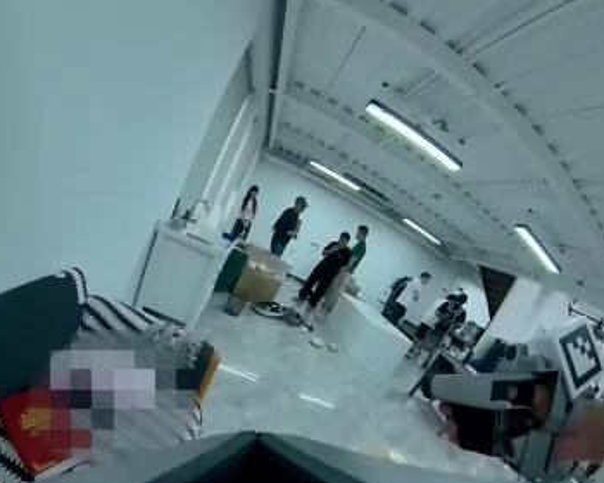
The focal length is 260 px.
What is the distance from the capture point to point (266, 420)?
1356 millimetres

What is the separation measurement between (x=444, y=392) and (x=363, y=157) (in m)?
4.990

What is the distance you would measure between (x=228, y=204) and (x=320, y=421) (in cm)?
365.1

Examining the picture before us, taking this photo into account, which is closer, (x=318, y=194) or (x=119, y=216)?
(x=119, y=216)

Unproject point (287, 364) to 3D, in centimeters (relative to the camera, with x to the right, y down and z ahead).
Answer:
(-11.1, 112.2, 220.6)

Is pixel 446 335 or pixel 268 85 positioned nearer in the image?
pixel 268 85

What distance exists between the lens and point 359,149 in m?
4.525

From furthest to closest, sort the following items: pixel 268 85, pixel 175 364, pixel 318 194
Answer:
pixel 318 194 → pixel 268 85 → pixel 175 364

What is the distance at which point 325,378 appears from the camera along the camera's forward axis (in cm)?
230.0

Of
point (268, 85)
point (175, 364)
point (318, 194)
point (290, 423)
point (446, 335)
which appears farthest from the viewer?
point (318, 194)

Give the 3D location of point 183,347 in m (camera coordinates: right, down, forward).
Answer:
(-0.432, 0.380, 0.834)

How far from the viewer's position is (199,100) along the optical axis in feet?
4.828

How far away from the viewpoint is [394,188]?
5.424 m

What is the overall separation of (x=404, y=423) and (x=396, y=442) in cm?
45.4

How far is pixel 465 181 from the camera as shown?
3597mm

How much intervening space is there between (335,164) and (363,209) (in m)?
1.038

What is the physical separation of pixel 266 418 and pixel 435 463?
1.664 meters

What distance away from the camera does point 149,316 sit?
874 mm

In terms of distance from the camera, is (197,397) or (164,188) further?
(164,188)

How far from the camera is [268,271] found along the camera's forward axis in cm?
332.3

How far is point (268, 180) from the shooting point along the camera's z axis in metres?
5.304

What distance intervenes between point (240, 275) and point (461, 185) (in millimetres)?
3413

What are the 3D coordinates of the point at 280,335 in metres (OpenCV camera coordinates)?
(-0.225, 1.047, 2.785)
